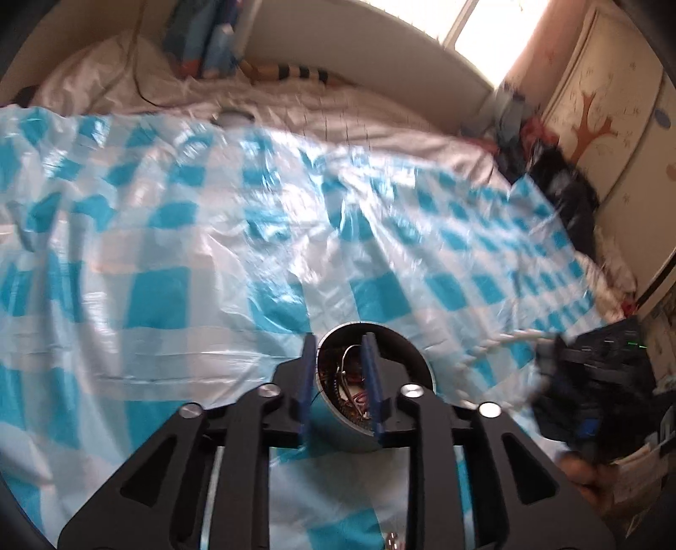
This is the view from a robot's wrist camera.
Operator: Find a white quilt. Give the pixel, then the depth in cm. Don't guess: give 'null' if it isn't shown.
Robot: (338, 110), 67.0 centimeters
Operator: If I'm looking through this camera, how far away is the blue-and-white checked plastic sheet at (169, 254)? Don't guess: give 'null' if it isn't shown.
Robot: ~20.1 centimeters
Operator: Could you estimate how far the round metal tin is from the camera? Don't guess: give 'null' if it isn't shown.
Robot: ~15.0 centimeters
